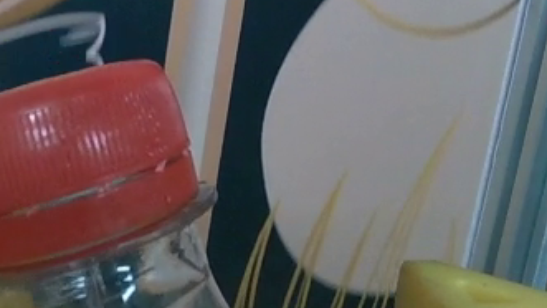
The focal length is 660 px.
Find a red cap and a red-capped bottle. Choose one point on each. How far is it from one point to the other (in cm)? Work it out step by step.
Red cap: pixel (53, 168), depth ~ 7.8 cm
Red-capped bottle: pixel (71, 196), depth ~ 7.7 cm
Difference in the image plane ~ 0.4 cm
Depth difference = 7.8 - 7.7 = 0.1 cm
Straight-line distance = sqrt(difference in the image plane**2 + depth difference**2) = sqrt(0.4**2 + 0.1**2) = 0.4 cm
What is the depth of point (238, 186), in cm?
39.5
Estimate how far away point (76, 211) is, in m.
0.077
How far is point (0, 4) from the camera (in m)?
0.323
